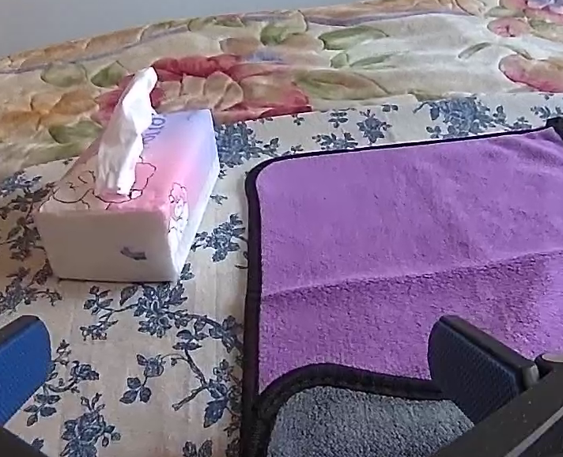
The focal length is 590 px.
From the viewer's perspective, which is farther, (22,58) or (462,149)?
(22,58)

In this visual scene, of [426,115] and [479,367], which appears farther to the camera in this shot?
[426,115]

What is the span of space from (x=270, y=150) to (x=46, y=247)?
22.5 cm

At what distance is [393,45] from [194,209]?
20.19 inches

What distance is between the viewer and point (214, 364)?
0.989ft

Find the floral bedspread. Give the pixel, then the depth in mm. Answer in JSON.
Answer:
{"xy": [315, 55], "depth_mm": 784}

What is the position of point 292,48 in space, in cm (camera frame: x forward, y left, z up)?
(79.8, -1.7, 25.0)

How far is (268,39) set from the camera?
0.827 meters

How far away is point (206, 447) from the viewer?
10.10 inches

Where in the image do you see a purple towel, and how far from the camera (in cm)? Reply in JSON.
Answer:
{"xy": [459, 239], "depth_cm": 36.9}

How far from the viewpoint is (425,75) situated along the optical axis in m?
0.677

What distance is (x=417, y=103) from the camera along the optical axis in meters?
0.548

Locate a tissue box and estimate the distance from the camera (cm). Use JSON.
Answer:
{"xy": [134, 207], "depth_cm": 33.9}

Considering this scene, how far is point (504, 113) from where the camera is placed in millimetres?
538

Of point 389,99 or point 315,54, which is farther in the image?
point 315,54

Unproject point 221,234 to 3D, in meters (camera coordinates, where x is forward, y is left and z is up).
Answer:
(0.406, 0.041, -0.004)

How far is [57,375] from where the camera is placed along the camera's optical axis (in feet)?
0.979

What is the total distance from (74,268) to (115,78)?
1.543 feet

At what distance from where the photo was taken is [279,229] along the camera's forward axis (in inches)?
15.70

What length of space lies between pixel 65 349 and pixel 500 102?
0.453m

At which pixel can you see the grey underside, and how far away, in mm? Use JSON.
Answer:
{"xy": [364, 436], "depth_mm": 227}
